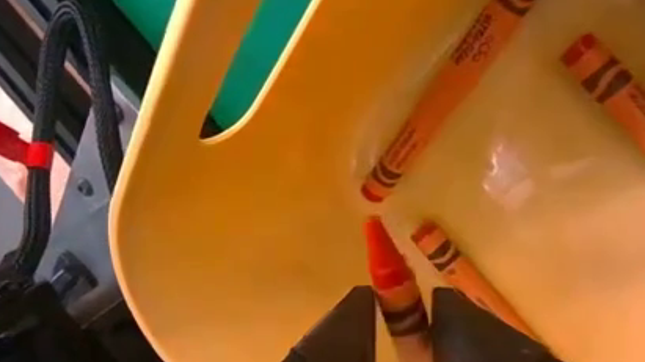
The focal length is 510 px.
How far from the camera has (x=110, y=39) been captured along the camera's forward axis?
0.639 feet

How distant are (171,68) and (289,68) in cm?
2.9

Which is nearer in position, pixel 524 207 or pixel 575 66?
pixel 575 66

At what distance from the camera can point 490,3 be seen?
0.389 feet

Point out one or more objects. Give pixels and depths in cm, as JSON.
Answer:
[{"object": "red-orange crayon", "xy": [394, 292], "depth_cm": 9.7}]

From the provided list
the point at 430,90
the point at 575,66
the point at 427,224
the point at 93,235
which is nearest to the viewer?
the point at 575,66

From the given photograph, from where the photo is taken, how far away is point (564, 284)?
14.0 cm

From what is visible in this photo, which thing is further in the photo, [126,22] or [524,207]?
[126,22]

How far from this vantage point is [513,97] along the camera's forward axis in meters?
0.129

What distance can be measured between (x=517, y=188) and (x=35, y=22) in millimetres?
187

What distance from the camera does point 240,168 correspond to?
125 mm

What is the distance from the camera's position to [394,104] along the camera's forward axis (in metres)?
0.145

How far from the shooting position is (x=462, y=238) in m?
0.152

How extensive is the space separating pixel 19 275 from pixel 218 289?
67 millimetres

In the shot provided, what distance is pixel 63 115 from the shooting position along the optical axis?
0.218 metres

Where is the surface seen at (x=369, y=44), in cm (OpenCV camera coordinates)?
(1.1, -3.1, 11.8)

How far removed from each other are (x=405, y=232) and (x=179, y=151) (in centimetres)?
8.3

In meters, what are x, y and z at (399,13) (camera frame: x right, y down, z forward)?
(0.017, -0.037, 0.114)
